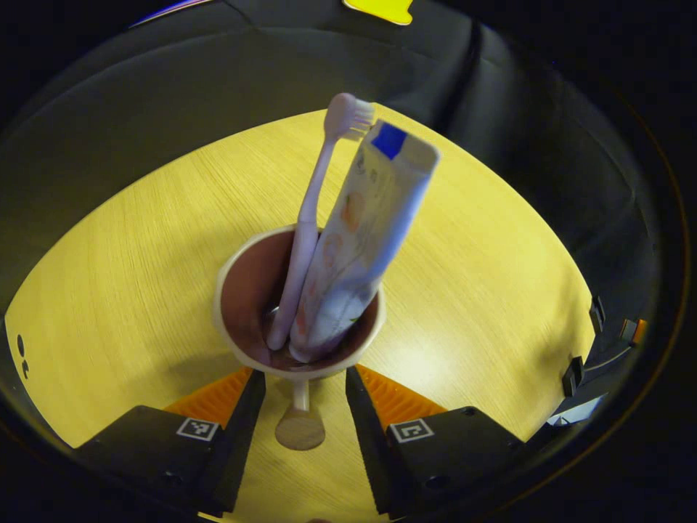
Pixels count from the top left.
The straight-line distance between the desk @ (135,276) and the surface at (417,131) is 51.3 cm.
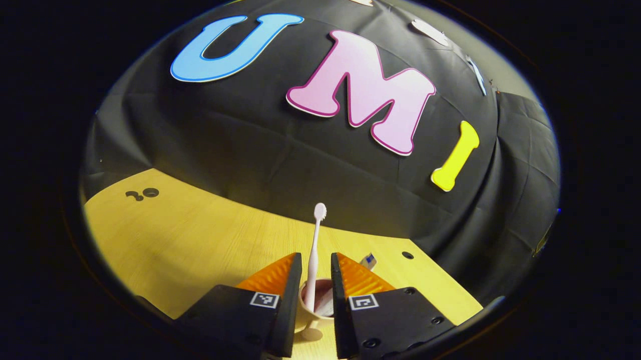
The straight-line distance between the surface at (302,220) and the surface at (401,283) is 34.4 cm.
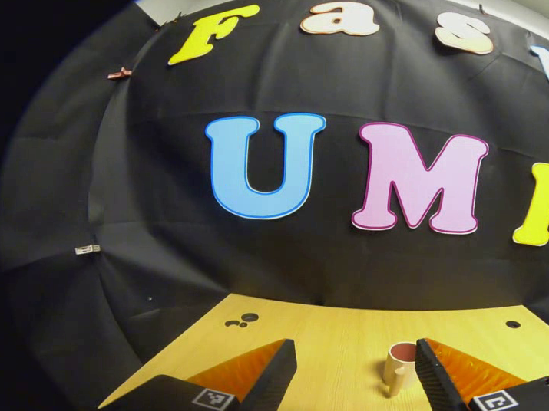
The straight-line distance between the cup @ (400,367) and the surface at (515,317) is 55.4 cm.
